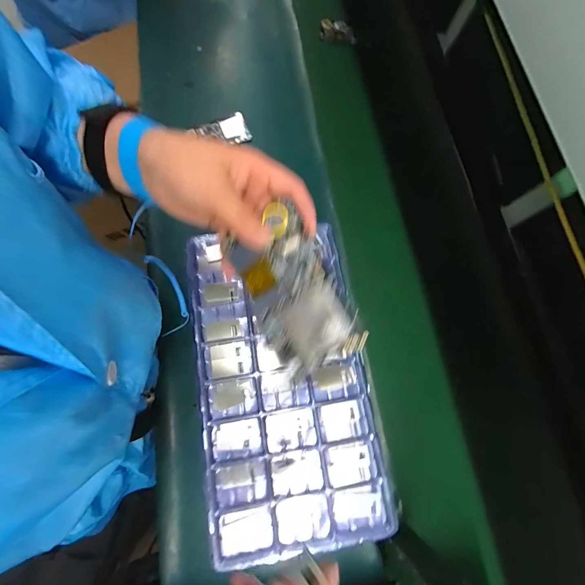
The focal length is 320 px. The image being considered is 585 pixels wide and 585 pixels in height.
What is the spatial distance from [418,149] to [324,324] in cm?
61.3

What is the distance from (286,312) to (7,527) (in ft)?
0.70

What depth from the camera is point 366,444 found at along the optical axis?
14.91 inches

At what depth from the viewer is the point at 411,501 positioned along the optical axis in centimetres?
58.4

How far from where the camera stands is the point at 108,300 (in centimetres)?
24.3

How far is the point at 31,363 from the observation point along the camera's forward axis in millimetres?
184

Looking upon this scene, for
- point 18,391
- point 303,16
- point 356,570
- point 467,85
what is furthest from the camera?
point 303,16

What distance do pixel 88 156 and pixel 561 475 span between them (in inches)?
32.82

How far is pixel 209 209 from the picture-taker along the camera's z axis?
22.8 centimetres

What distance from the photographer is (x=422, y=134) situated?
67.0 cm

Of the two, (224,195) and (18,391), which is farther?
(224,195)

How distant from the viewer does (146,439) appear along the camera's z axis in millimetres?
422

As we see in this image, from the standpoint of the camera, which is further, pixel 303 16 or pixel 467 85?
pixel 303 16

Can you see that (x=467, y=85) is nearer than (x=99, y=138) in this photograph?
No

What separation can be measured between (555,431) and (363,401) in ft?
1.46

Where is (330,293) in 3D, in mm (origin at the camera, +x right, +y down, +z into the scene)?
(28, 1, 234)

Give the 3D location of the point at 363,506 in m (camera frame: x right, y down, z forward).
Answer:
(0.081, 0.246, 0.362)

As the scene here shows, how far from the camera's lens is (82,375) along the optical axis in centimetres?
21.3

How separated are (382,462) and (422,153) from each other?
0.61 m

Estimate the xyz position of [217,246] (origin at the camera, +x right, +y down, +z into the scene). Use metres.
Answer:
(-0.102, -0.062, 0.429)

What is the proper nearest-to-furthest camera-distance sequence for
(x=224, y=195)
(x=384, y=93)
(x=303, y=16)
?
(x=224, y=195)
(x=384, y=93)
(x=303, y=16)

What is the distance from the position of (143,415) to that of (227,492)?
0.474 feet

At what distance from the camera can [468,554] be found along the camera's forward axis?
0.50m
